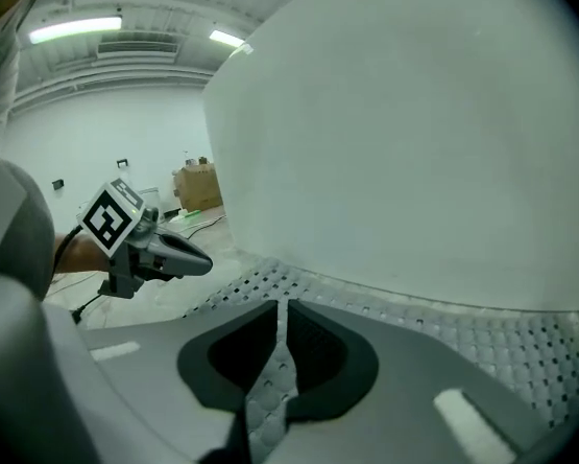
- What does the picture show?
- A wide-angle view past a gripper's jaws shows a textured grey surface, a large pale panel, and another hand-held gripper with a square black-and-white marker in a bright room.
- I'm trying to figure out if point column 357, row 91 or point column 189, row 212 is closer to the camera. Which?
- Checking point column 357, row 91 against point column 189, row 212, the one with less depth is point column 357, row 91.
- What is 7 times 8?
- 56
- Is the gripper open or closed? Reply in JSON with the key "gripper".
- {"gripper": "closed"}
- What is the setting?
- It is a bright indoor room with white walls and ceiling lights.
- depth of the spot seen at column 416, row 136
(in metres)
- The distance between the camera and the spot seen at column 416, row 136 comes out to 0.151 metres.
